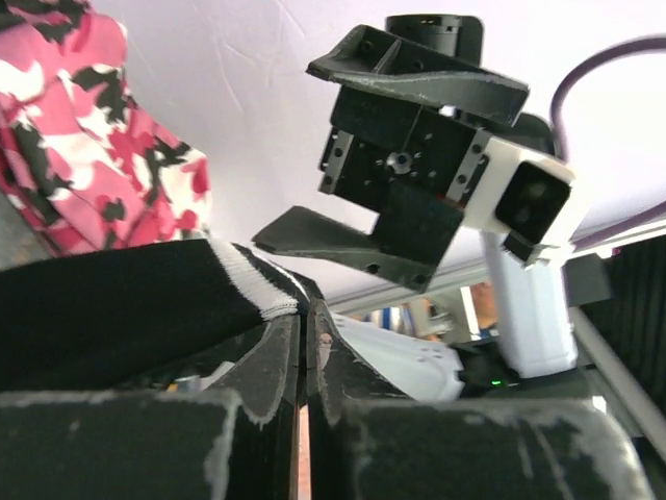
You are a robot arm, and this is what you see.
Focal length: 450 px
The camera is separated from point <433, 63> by 25.2 cm.
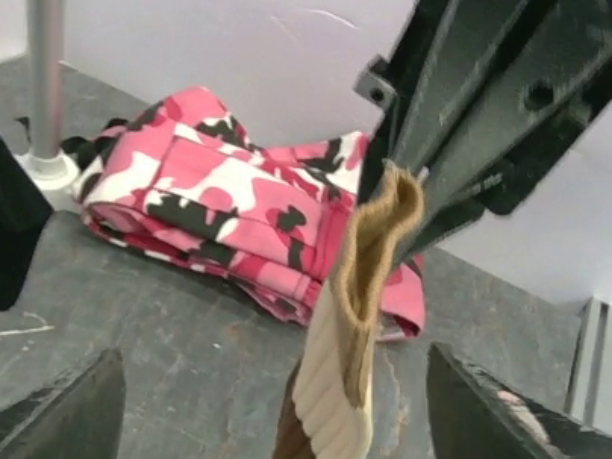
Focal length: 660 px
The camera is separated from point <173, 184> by 55.0 cm.
